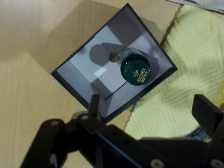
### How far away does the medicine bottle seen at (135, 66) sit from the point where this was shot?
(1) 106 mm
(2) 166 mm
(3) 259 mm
3

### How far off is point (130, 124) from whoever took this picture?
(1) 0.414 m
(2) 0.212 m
1

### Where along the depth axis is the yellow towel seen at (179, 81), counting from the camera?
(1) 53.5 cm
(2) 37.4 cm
2

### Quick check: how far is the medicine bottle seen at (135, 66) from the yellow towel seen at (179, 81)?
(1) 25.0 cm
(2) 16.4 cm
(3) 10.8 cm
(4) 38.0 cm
2

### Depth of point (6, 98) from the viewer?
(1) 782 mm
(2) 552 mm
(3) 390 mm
3

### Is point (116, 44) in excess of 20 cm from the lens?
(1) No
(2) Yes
2

